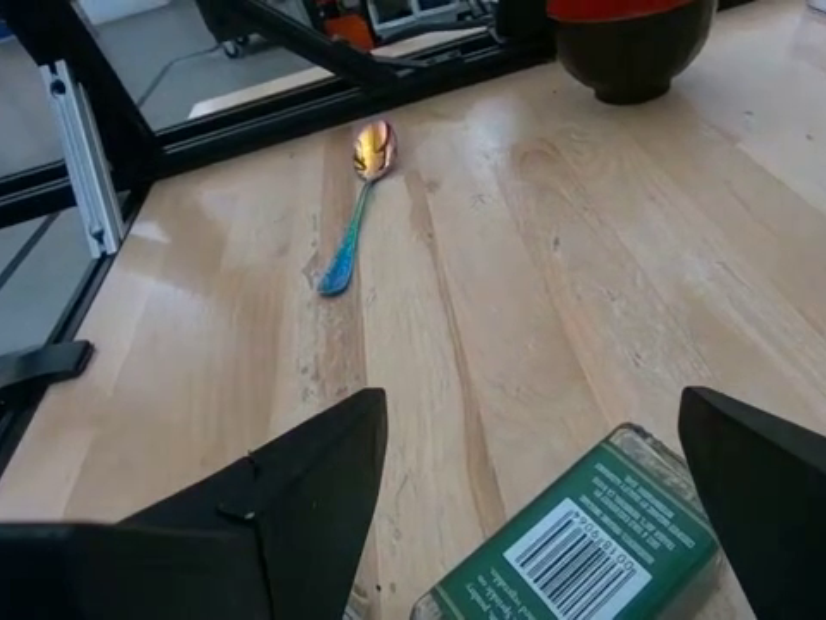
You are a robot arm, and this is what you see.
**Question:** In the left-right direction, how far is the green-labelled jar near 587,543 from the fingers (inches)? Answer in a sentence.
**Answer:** For the fingers to line up with the green-labelled jar near 587,543, the hand should shift 0.7 inches to the right.

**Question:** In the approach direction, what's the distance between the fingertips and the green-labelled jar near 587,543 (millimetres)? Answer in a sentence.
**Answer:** To be level with the green-labelled jar near 587,543, the gripper must still advance 14 millimetres.

